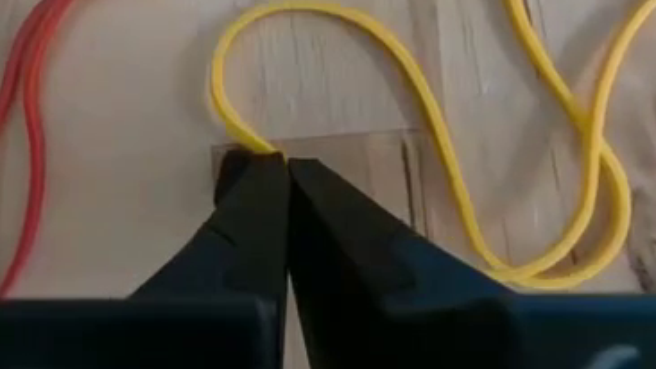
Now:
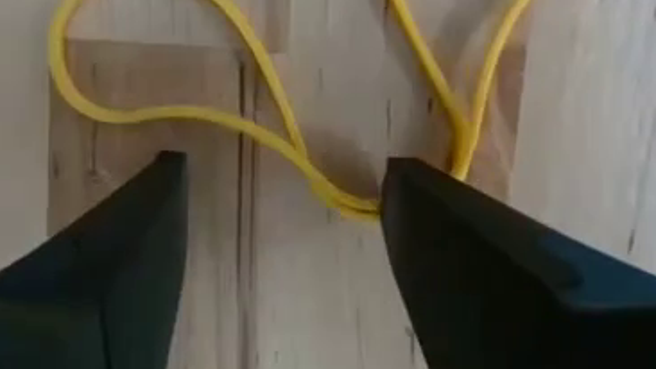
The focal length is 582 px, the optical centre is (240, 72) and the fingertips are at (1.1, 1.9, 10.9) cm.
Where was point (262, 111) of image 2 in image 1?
[431, 197]
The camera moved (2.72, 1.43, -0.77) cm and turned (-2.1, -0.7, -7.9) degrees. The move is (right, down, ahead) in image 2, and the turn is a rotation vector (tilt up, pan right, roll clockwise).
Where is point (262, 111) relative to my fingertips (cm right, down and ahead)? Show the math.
Match in image 1: (431, 197)
Lens distortion: small
With the camera's turn undone = (431, 197) rotated by (2.1, 0.7, 7.9) degrees = (420, 201)
Shift in x = 420 - 262 = 158 px
Pixels from centre = 420 - 240 = 180 px
Depth = (focal length * move right - pixels from centre * move ahead) / shift = (582 * 2.72 - 180 * (-0.77)) / 158 = (1583.04 - (-138.6)) / 158 = 1721.64 / 158 = 10.9 cm
Right of the camera = (x - centre x) * depth / focal length = (262 - 240) * 10.9 / 582 = 0.4 cm
Down from the camera = (y - centre y) * depth / focal length = (111 - 72) * 10.9 / 582 = 0.7 cm
From the fingertips = (right, down, depth) - fingertips = (0.4, 0.7, 10.9) - (1.1, 1.9, 10.9) = (-0.7, -1.2, 0.0) cm
Would closing now pinch that exact spot? maybe
